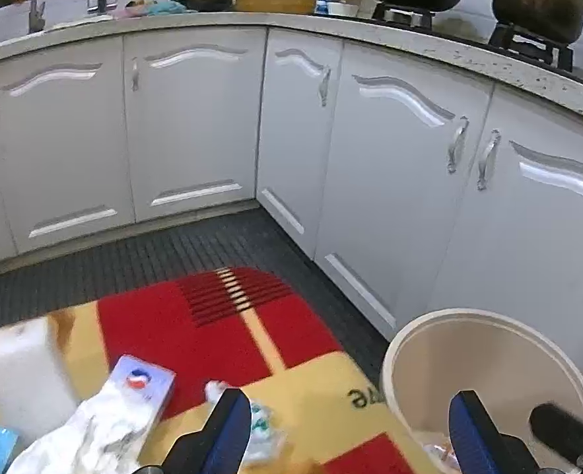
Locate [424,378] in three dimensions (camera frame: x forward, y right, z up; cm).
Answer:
(51.6, 18.2, -19.4)

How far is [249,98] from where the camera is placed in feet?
4.415

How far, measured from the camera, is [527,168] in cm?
53.8

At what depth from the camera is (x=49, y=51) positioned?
0.952 m

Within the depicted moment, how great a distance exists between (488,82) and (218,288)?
0.523 metres

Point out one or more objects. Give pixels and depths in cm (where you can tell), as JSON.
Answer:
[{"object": "small crumpled wrapper", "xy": [263, 432], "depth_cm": 21.4}, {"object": "white block", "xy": [18, 379], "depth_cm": 19.5}, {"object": "red-blue logo", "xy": [140, 385]}, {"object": "crumpled white tissue", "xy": [84, 451], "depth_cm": 18.4}, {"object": "dark ribbed mat", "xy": [144, 260], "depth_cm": 129.1}]

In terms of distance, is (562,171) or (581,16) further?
(581,16)

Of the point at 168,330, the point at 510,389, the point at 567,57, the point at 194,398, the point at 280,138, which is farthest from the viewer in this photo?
the point at 280,138

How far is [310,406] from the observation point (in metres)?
0.275

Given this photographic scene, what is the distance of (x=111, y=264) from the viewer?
126.2 cm

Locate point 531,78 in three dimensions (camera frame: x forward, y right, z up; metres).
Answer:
(0.475, 0.327, 0.241)

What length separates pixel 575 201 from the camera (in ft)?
1.545

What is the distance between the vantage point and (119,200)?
1.314 m

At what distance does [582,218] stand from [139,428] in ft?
1.889

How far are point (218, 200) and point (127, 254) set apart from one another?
1.280 feet

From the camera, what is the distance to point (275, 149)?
1330 millimetres

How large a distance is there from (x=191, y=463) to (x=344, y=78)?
37.56 inches

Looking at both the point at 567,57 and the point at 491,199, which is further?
the point at 567,57
